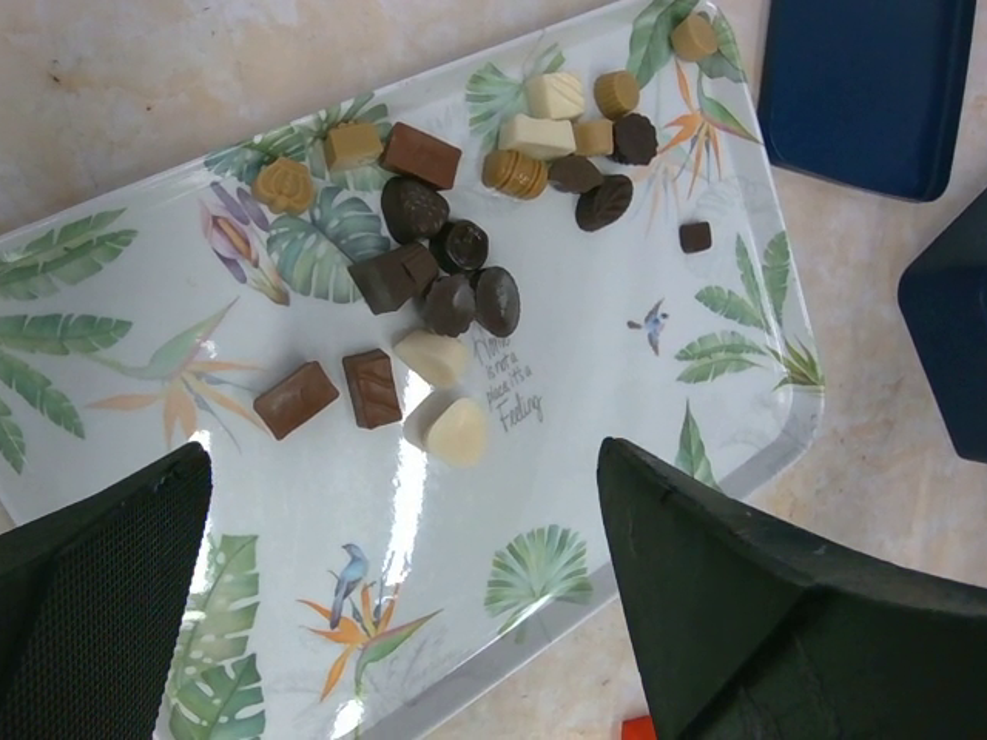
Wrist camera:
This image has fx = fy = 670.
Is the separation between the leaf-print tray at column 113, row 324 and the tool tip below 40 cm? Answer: Yep
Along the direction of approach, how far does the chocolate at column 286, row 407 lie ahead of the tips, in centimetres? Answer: 10.0 cm
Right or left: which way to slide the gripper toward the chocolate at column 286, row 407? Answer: Left
